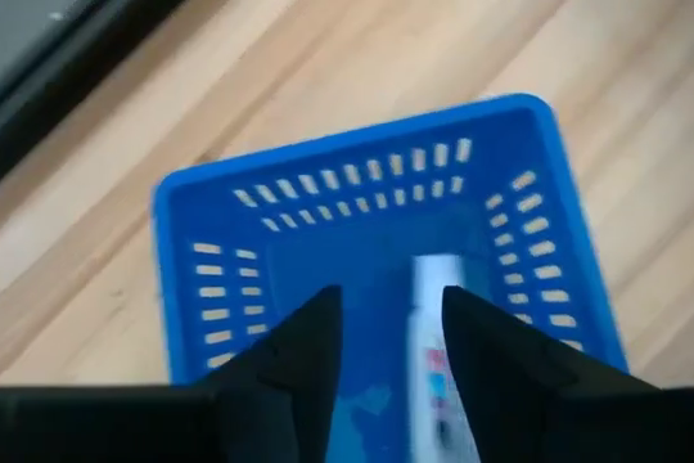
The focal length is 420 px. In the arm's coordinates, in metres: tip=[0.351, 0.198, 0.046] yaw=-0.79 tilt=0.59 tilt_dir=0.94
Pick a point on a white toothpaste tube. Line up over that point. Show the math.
White toothpaste tube: pixel (435, 368)
Going straight down, the gripper lands at: (398, 315)
Error right in the image ≈ 0.012 m
Error up in the image ≈ -0.018 m
Image right, in the arm's axes = (cos(yaw), sin(yaw)) = (cos(-0.79), sin(-0.79)) = (0.704, -0.710)
Image up, in the arm's axes = (-sin(yaw), cos(yaw)) = (0.710, 0.704)
Move = error right * image right + error up * image up = 0.012 * (0.704, -0.710) + (-0.018) * (0.710, 0.704) = (-0.004, -0.021) m
Goal = tip + move = (0.351, 0.198) + (-0.004, -0.021) = (0.347, 0.177) m
Length of the move = sqrt((-0.004)^2 + (-0.021)^2) = 0.021 m
Already lined up (within 0.02 m)? 0.021 >= 0.02, so no
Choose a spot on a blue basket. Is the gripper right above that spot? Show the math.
Blue basket: pixel (219, 275)
Going straight down, the gripper lands at: (398, 315)
Error right in the image ≈ -0.057 m
Error up in the image ≈ 0.011 m
Image right, in the arm's axes = (cos(yaw), sin(yaw)) = (cos(-0.79), sin(-0.79)) = (0.704, -0.710)
Image up, in the arm's axes = (-sin(yaw), cos(yaw)) = (0.710, 0.704)
Move = error right * image right + error up * image up = -0.057 * (0.704, -0.710) + 0.011 * (0.710, 0.704) = (-0.032, 0.048) m
Goal = tip + move = (0.351, 0.198) + (-0.032, 0.048) = (0.319, 0.246) m
Length of the move = sqrt((-0.032)^2 + 0.048^2) = 0.058 m
Lined up (within 0.02 m)? 0.058 >= 0.02, so no
